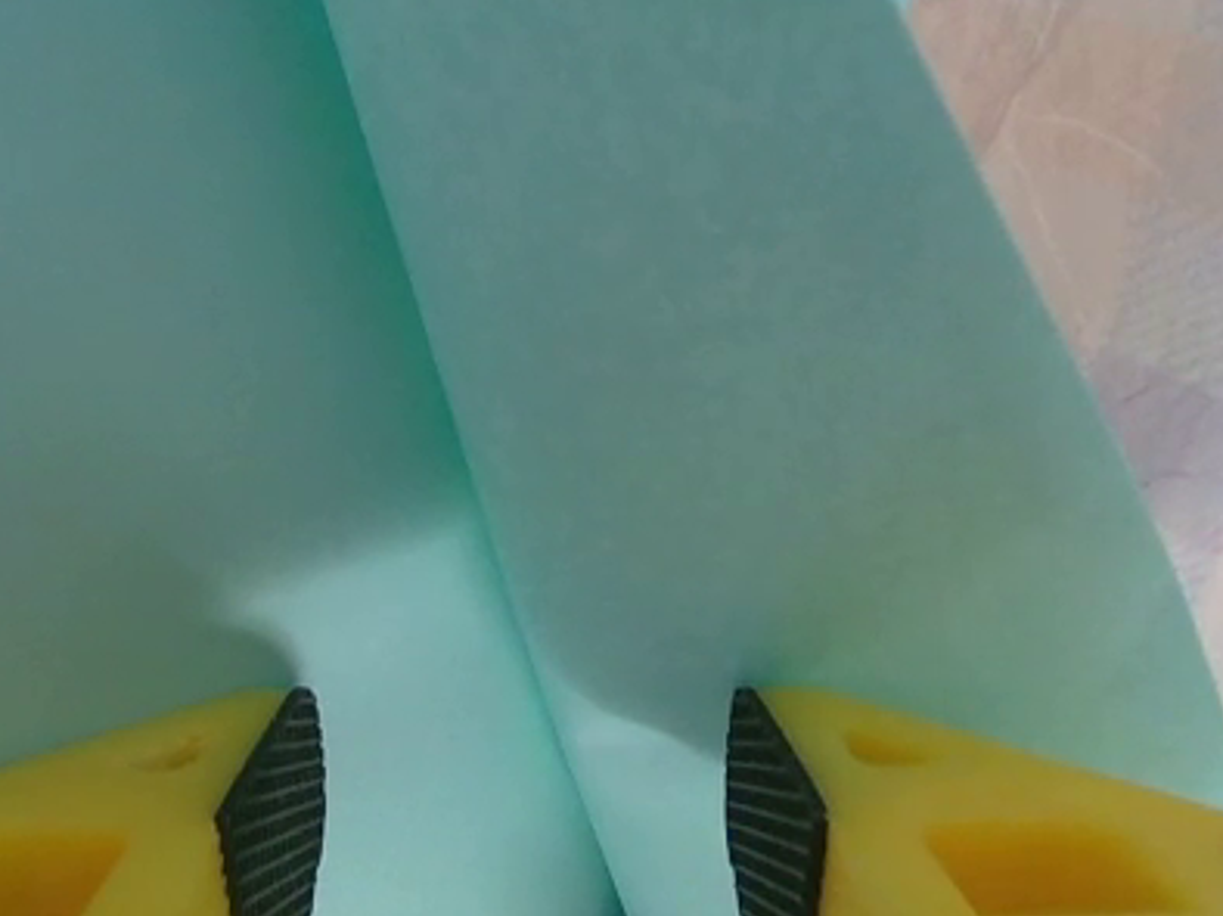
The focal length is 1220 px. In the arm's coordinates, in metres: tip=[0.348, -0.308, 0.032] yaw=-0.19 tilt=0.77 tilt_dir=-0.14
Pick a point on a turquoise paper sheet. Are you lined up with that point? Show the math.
Turquoise paper sheet: at (48, 361)
Going straight down, the gripper lands at: (417, 670)
Gap right in the image ≈ -0.026 m
Gap up in the image ≈ 0.038 m
Image right, in the arm's axes = (cos(yaw), sin(yaw)) = (cos(-0.19), sin(-0.19)) = (0.982, -0.189)
Image up, in the arm's axes = (-sin(yaw), cos(yaw)) = (0.189, 0.982)
Move = gap right × image right + gap up × image up = -0.026 × (0.982, -0.189) + 0.038 × (0.189, 0.982) = (-0.018, 0.042) m
New position = tip + move = (0.348, -0.308) + (-0.018, 0.042) = (0.330, -0.266) m
Distance to move = √((-0.018)² + 0.042²) = 0.046 m
Lined up (within 0.02 m)? 0.046 ≥ 0.02, so no
